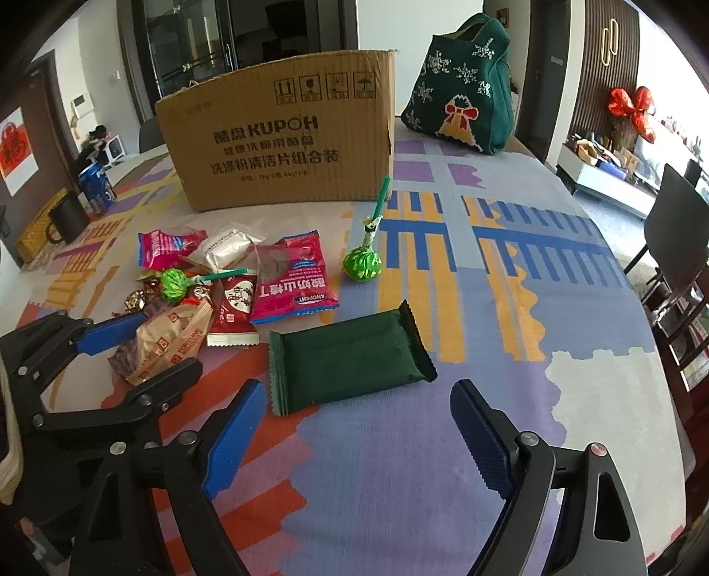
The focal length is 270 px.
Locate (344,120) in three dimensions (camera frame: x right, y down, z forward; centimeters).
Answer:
(-1.1, -14.9, 18.4)

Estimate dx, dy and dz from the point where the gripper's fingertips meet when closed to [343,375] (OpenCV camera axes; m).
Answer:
(-0.009, 0.001, 0.013)

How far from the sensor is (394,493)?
11.1cm

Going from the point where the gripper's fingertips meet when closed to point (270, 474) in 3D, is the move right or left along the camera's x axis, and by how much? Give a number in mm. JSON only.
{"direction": "left", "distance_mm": 47}

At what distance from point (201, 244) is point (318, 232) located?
0.331 ft

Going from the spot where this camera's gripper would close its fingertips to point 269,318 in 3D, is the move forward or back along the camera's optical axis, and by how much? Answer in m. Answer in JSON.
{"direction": "forward", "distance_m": 0.033}

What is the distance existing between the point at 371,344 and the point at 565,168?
2529 mm

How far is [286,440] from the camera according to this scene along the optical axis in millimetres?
130

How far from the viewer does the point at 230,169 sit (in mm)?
225

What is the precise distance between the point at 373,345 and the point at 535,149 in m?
3.294

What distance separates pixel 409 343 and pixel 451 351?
0.029 metres

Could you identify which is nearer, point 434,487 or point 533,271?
point 434,487

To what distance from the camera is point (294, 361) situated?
0.495 feet

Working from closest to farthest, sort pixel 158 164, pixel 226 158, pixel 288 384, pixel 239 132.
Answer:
pixel 288 384
pixel 239 132
pixel 226 158
pixel 158 164

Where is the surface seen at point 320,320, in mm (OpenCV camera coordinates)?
(-25, 10, 175)

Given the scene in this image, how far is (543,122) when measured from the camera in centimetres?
194.1

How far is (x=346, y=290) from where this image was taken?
0.189 meters

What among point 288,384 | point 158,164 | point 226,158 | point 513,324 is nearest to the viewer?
point 288,384

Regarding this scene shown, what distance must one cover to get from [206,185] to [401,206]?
0.207 m

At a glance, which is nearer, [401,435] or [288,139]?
[401,435]

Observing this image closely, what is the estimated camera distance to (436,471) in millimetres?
116

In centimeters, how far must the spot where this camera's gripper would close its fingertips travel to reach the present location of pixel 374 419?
2.6

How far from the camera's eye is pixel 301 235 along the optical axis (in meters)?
0.213

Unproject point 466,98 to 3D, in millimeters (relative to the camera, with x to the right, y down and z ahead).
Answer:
(151, -290, 279)

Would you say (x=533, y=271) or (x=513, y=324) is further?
(x=533, y=271)

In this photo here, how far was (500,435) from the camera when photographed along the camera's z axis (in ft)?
0.234

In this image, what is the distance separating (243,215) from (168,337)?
172mm
